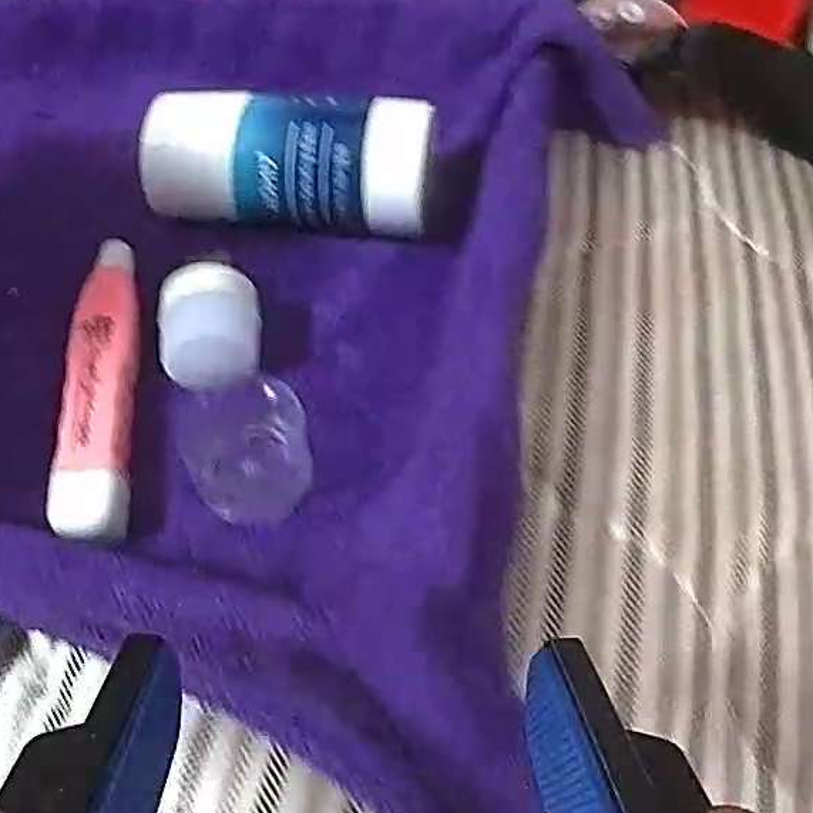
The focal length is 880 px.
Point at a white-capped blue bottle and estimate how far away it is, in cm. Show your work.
Location: (288, 167)
Edges: (284, 228), (289, 95)
Size in pixels = sqrt((289 - 284)**2 + (228 - 95)**2) = 133 px
Actual size ~ 3.5 cm
Depth = focal length * actual size / size in pixels = 880 * 3.5 / 133 = 23.2 cm
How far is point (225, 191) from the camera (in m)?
0.218
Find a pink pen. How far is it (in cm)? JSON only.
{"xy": [94, 399], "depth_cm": 19.3}
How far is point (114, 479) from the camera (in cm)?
18.1
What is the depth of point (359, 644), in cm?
13.2
